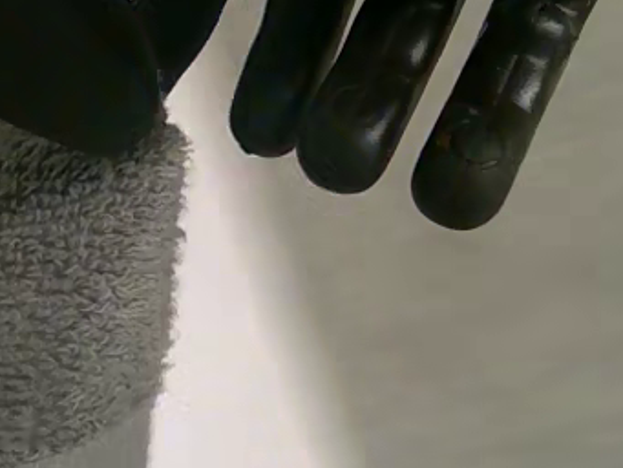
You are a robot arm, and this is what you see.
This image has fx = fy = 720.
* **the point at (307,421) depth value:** 64.7 centimeters
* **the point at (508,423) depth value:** 62.9 centimeters
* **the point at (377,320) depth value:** 64.2 centimeters
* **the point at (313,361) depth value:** 66.6 centimeters
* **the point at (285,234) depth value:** 64.9 centimeters
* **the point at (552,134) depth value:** 57.2 centimeters
